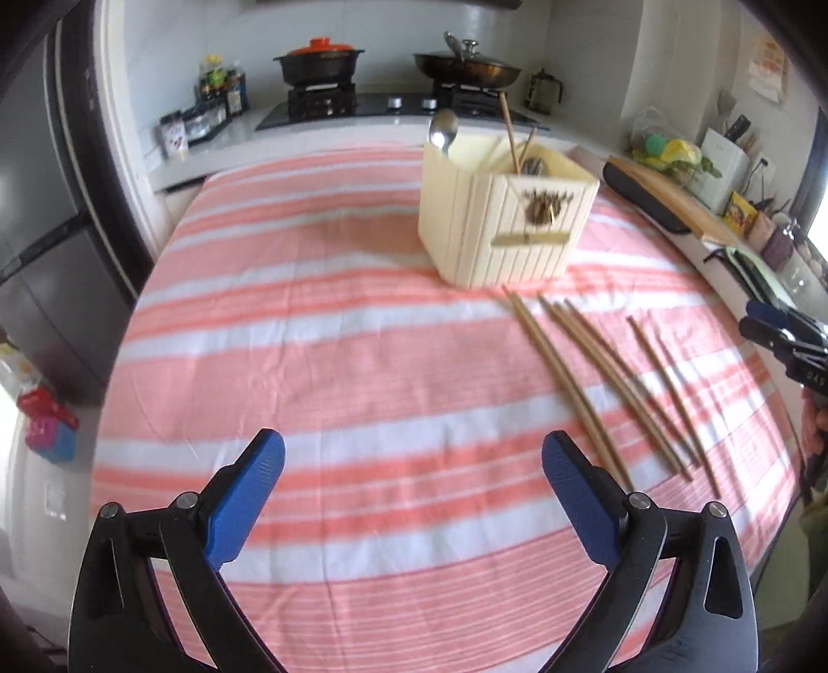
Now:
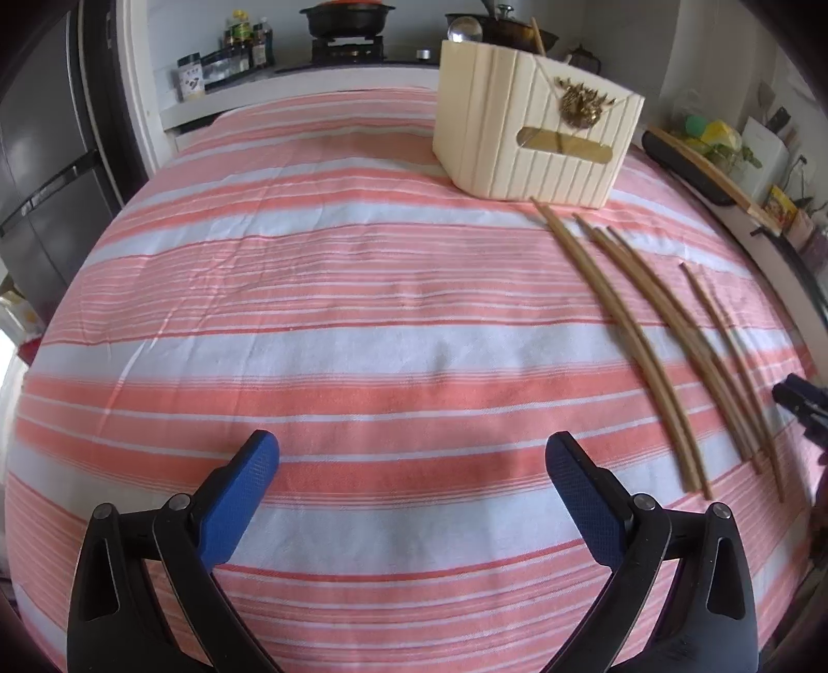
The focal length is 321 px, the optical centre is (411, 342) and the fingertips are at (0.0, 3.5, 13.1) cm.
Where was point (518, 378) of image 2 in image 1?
[496, 442]
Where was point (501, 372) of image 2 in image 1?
[485, 439]
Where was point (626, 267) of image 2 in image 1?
[577, 338]
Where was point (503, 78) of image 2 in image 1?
[480, 202]
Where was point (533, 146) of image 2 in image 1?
[503, 245]
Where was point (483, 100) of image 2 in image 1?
[463, 220]
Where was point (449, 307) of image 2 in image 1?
[449, 397]
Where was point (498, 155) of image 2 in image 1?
[475, 258]
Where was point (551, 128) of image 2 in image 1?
[518, 230]
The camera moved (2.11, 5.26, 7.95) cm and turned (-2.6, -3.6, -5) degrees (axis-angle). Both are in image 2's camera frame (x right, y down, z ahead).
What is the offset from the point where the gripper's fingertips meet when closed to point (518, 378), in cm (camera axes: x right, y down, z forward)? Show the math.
Match in image 1: (496, 442)
Lens distortion: too large to triangulate
Estimated depth ≈ 14.0 cm
Right of the camera ≈ 4.9 cm
Down from the camera ≈ 1.6 cm
Offset = (right, down, depth) - fingertips = (4.9, 1.6, 14.0) - (0.0, 3.5, 13.1) = (4.9, -1.9, 0.9) cm
Between the fingers? maybe
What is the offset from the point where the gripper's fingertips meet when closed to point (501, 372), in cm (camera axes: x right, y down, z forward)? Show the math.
Match in image 1: (485, 439)
Lens distortion: too large to triangulate
Estimated depth ≈ 14.2 cm
Right of the camera = (x - centre x) · depth / focal length = (501 - 411) · 14.2 / 321 = 4.0 cm
Down from the camera = (y - centre y) · depth / focal length = (372 - 342) · 14.2 / 321 = 1.3 cm
Offset = (right, down, depth) - fingertips = (4.0, 1.3, 14.2) - (0.0, 3.5, 13.1) = (4.0, -2.2, 1.1) cm
Between the fingers? no
